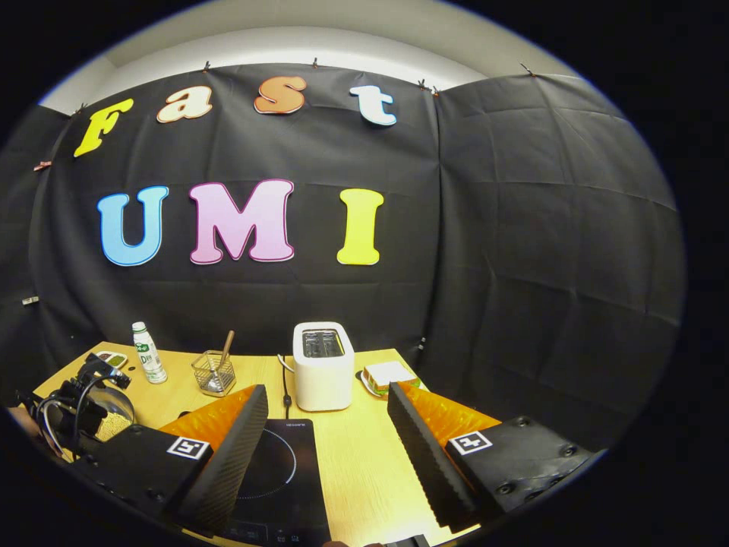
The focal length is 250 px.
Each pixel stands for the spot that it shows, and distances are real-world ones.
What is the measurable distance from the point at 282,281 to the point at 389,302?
44.8cm

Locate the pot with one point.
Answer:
(114, 422)

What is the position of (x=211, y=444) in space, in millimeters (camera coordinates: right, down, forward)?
(-56, 77, 58)

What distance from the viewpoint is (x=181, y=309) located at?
725 millimetres

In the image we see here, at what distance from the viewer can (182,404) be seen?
0.388m

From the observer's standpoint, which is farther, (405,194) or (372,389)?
(405,194)

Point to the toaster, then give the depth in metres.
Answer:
[324,365], 0.450 metres

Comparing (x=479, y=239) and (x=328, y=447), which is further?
(x=479, y=239)

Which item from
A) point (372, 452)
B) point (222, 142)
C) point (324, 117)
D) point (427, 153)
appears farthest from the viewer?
point (427, 153)

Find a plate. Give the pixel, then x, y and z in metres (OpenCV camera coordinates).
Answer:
(367, 387), at (0.019, 0.336, 0.571)

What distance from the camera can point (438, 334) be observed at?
105.0cm

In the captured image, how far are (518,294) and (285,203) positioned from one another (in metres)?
0.913

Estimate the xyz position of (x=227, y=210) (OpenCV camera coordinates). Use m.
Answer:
(-0.471, -0.257, 0.729)

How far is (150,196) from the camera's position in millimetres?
590

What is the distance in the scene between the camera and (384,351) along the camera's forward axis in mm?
798

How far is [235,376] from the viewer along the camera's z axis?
1.900 feet

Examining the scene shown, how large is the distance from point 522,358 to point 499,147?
0.913 m

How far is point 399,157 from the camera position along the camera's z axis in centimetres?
94.3

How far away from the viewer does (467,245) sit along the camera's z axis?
941 millimetres

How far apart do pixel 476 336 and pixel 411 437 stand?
0.928 m
